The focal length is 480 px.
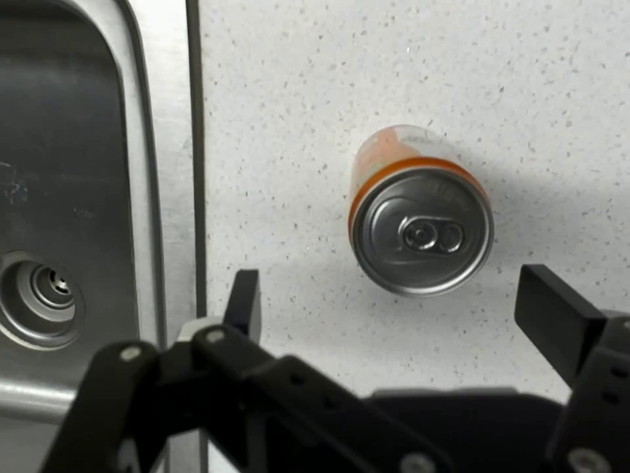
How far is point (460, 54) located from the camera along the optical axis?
0.263 metres

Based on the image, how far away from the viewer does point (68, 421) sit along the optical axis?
0.087 m

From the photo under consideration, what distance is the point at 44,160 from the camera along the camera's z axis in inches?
17.30

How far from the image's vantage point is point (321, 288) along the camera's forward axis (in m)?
0.318

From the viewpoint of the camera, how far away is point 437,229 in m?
0.188

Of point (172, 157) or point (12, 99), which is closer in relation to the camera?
point (172, 157)

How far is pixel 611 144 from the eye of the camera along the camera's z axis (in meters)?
0.272

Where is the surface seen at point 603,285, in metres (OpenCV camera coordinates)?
(0.175, 0.030, 0.300)

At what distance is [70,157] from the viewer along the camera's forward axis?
1.429 ft

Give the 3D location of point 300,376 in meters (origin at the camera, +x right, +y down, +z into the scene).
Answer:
(-0.003, 0.027, 0.094)

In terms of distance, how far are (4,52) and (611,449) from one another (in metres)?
0.492

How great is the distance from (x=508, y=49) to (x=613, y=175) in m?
0.094

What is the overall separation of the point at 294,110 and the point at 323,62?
3.1 cm

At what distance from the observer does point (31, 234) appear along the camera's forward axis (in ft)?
1.557

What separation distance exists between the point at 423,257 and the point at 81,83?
0.356 meters

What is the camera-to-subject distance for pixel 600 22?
0.252 meters

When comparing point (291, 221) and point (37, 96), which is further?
point (37, 96)

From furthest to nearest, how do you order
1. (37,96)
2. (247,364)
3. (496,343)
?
(37,96), (496,343), (247,364)

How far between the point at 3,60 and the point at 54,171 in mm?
102

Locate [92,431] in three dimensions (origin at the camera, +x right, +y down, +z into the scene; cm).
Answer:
(-4.0, 3.5, 8.5)

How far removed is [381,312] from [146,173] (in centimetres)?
17.7

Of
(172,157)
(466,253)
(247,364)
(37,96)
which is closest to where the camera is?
(247,364)

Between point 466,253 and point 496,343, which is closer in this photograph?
point 466,253
